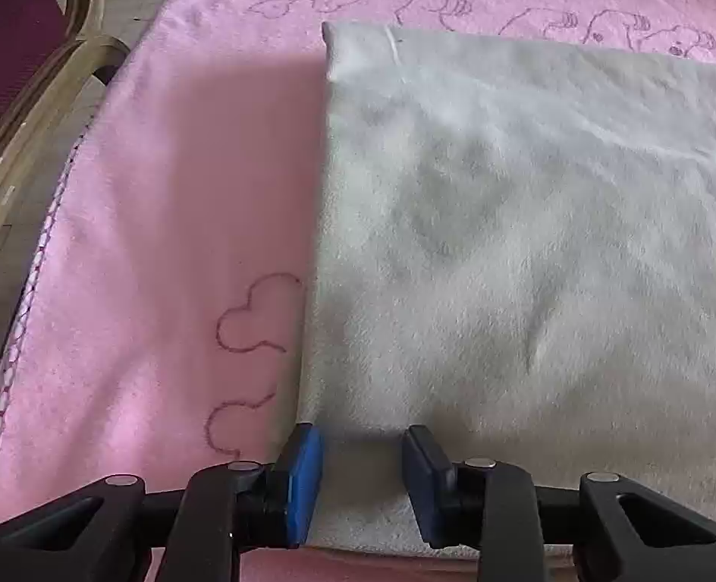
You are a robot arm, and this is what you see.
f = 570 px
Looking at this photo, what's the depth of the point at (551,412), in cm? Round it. 15 centimetres
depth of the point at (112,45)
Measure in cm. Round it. 32 centimetres
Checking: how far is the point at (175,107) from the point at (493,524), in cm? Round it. 25 centimetres
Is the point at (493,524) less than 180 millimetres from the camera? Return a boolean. true
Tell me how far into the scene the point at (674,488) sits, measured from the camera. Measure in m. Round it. 0.14 metres
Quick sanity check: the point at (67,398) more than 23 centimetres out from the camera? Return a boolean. false
